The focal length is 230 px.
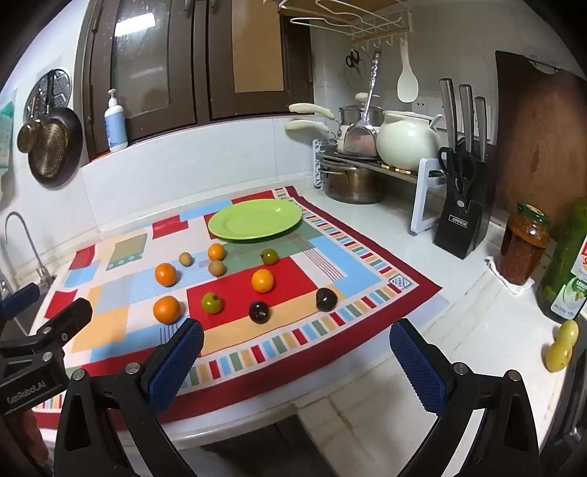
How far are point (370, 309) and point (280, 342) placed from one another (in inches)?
4.99

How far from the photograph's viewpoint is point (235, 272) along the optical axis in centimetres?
36.9

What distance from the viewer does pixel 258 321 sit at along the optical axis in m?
0.268

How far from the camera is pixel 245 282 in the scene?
1.134ft

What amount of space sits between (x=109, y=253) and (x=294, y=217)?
504mm

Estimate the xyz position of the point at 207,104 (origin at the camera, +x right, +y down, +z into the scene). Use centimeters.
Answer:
(-26.7, -44.1, 52.7)

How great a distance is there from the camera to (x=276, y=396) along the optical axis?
0.191 meters

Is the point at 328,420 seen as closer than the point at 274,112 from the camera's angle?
Yes

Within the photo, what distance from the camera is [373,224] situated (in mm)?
500

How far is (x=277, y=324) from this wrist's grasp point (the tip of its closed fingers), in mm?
156

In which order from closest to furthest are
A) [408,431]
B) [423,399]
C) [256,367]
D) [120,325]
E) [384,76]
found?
1. [423,399]
2. [408,431]
3. [256,367]
4. [120,325]
5. [384,76]

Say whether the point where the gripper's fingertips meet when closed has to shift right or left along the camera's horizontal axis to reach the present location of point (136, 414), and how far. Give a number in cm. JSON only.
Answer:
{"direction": "left", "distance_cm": 4.8}

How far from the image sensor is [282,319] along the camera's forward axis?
280mm

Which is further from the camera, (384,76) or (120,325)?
(384,76)

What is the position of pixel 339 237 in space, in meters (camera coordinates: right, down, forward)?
(0.087, -0.030, 0.452)

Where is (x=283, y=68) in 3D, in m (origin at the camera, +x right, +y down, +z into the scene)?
(-0.045, -0.618, 0.571)

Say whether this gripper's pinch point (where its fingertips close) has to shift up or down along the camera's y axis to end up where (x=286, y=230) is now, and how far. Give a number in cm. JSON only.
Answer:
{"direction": "up", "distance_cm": 8.3}

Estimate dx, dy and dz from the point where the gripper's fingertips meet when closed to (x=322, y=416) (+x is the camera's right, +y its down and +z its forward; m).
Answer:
(0.023, 0.117, 0.041)

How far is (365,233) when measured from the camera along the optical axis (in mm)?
465

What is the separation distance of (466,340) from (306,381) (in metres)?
0.211

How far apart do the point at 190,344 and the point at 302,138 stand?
0.700 metres

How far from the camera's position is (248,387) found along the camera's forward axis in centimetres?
19.9

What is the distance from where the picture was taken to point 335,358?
227mm

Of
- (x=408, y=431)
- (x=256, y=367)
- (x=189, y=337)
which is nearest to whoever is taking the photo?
(x=189, y=337)

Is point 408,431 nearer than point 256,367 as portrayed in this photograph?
Yes

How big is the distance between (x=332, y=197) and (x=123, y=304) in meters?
0.584

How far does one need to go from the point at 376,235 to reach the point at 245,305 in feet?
0.996
